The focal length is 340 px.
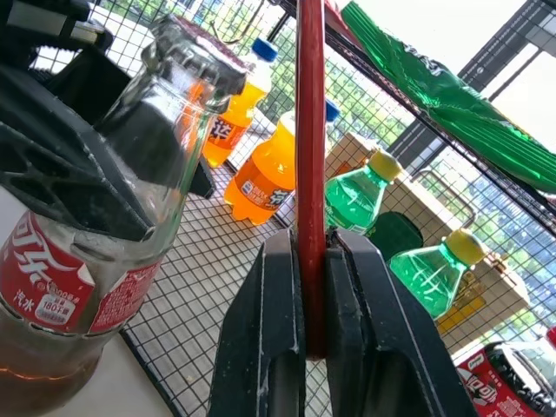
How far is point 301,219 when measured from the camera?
79 mm

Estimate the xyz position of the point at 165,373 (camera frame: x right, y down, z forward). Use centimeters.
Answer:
(-6.6, 10.2, 20.8)

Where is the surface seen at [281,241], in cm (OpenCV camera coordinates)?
(0.2, 0.8, 8.5)

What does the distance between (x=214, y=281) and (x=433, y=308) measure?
181 millimetres

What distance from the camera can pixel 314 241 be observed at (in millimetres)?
78

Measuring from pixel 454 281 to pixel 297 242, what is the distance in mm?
241

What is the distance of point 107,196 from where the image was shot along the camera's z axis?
9.1cm

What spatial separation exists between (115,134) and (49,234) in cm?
4.0

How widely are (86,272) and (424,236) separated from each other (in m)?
0.389

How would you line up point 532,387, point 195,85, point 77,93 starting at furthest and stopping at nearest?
point 532,387
point 77,93
point 195,85

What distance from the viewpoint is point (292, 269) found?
0.238ft

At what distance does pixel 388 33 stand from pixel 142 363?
237mm

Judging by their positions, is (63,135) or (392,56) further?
(392,56)

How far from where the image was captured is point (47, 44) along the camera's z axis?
0.380 ft

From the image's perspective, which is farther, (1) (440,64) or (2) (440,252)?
(2) (440,252)

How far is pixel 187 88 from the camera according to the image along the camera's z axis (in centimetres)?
11.3

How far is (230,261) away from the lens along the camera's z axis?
1.087 feet

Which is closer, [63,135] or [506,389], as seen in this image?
[63,135]

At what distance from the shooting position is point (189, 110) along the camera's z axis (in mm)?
117

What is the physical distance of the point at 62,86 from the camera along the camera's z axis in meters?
0.132

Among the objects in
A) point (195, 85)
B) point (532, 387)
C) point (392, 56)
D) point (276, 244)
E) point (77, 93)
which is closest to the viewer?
point (276, 244)

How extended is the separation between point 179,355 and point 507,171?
21.8 cm

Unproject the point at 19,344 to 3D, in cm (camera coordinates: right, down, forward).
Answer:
(-9.9, 5.3, 13.2)
